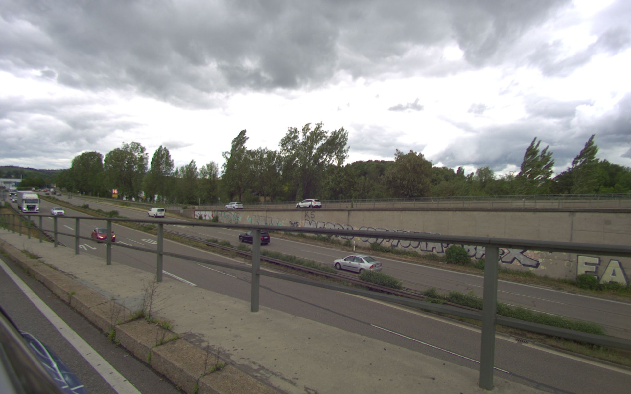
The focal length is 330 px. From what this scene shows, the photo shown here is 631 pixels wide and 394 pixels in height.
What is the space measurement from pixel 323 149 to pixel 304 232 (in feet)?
77.0

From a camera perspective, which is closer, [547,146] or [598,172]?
[598,172]

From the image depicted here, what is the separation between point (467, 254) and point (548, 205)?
32.5ft

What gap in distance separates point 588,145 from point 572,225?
43.9ft

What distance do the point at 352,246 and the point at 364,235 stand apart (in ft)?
7.04

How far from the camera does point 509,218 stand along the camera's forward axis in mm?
29323

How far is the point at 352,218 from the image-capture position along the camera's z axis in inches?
1599

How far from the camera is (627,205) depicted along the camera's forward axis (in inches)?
1138

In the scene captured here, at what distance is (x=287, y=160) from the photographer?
6275 centimetres

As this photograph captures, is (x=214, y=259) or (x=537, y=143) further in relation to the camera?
(x=537, y=143)

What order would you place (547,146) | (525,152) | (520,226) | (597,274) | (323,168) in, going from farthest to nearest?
(323,168) → (547,146) → (525,152) → (520,226) → (597,274)

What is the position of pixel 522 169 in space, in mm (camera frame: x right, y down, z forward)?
(24064, -2953, 37197)

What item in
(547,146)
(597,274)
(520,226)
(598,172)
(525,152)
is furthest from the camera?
(547,146)

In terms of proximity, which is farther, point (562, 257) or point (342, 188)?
point (342, 188)

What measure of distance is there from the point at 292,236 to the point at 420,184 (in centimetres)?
1899

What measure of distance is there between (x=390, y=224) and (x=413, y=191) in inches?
430

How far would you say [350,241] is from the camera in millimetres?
40556

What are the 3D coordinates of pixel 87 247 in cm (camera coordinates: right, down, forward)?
(-2362, 528, 3475)

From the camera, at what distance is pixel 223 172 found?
239 feet

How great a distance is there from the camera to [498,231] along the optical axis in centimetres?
2982

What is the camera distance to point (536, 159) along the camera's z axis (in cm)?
3632

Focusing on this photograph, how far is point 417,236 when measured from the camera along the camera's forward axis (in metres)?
34.9

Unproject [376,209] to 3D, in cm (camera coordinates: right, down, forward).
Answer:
(764, 157, 3807)
